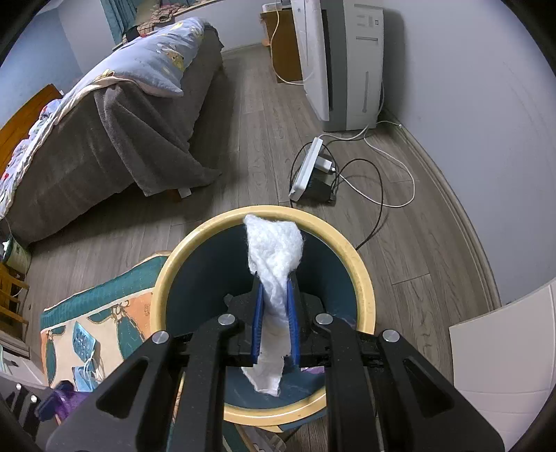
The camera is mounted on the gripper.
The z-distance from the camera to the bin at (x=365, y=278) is 0.205 m.
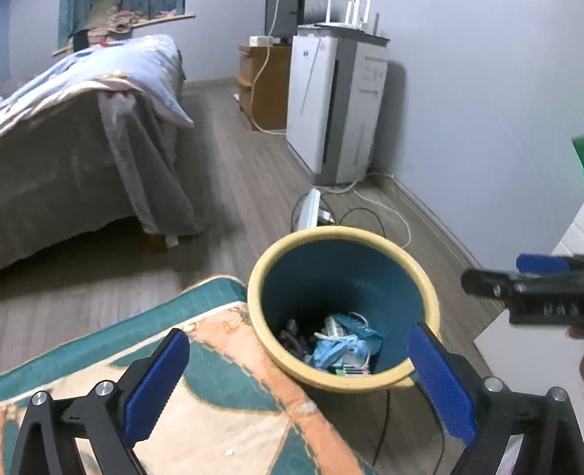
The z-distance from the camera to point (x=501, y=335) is 0.457 m.
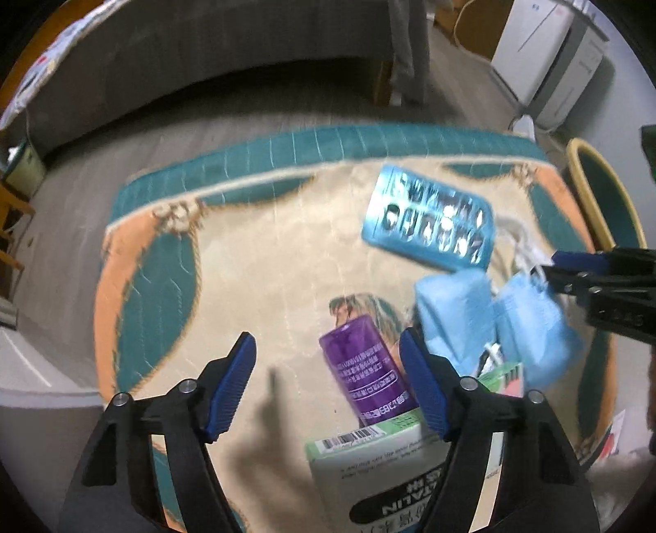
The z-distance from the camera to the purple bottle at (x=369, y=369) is 0.119 m.
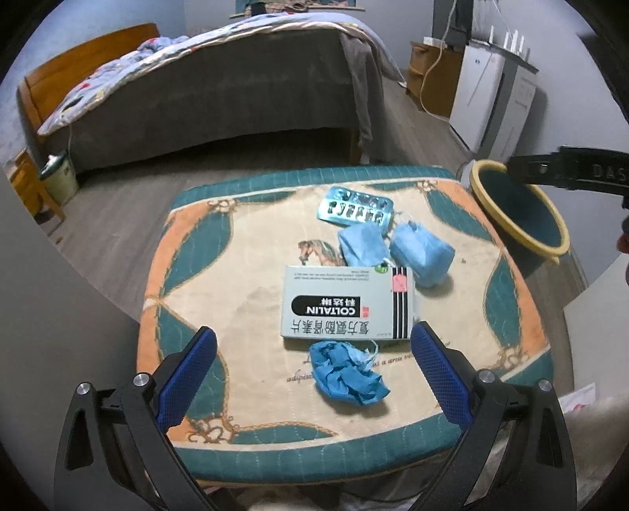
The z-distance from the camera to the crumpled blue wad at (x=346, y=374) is 0.180 m.
